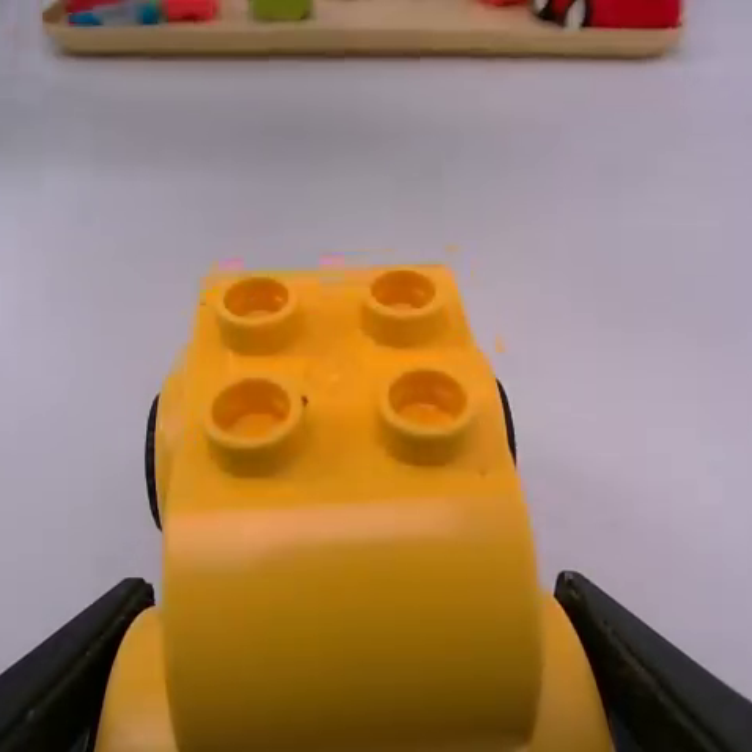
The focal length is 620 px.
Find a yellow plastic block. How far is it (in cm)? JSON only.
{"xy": [353, 597], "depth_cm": 5.3}
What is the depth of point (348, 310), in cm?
7.5
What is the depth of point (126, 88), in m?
0.319
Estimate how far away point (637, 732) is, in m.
0.065
